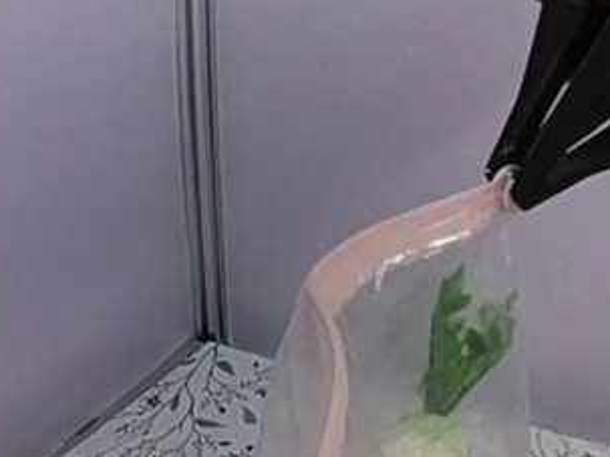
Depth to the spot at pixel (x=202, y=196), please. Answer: 74.9 centimeters
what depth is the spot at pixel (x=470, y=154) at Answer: 62.6 centimeters
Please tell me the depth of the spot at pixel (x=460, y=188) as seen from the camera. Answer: 64.3 centimeters
